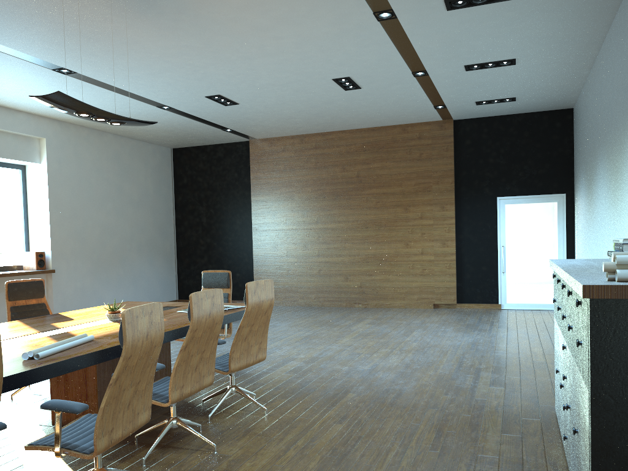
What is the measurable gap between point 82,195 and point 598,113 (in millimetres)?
8709

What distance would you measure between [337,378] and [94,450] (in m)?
3.25

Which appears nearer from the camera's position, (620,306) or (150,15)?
(620,306)

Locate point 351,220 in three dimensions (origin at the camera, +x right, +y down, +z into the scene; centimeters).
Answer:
(78, -84, 1137)

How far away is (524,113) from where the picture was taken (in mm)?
10207

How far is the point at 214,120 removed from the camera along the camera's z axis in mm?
10100

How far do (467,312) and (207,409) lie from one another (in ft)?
21.9

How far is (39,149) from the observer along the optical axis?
9521 millimetres

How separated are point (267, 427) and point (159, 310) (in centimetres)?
163

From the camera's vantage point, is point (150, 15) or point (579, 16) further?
point (579, 16)

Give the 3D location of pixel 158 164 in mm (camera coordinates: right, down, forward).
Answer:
(-3568, -2202, 12470)

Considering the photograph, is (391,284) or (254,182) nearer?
(391,284)

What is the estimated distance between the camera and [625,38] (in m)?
5.22

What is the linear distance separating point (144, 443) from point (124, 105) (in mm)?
6502

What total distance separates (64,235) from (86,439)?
782cm

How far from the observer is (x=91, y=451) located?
2769 mm

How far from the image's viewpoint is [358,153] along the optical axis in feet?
36.9

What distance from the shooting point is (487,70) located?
24.6 ft

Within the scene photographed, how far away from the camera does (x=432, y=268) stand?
10.8m

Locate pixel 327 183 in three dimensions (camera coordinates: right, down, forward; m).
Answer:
(0.29, -1.64, 11.52)

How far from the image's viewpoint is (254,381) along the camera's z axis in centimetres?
560

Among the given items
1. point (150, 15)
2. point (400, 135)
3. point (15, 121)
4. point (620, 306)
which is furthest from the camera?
point (400, 135)

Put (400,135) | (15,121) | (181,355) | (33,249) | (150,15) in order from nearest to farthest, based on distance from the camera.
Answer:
(181,355) → (150,15) → (15,121) → (33,249) → (400,135)
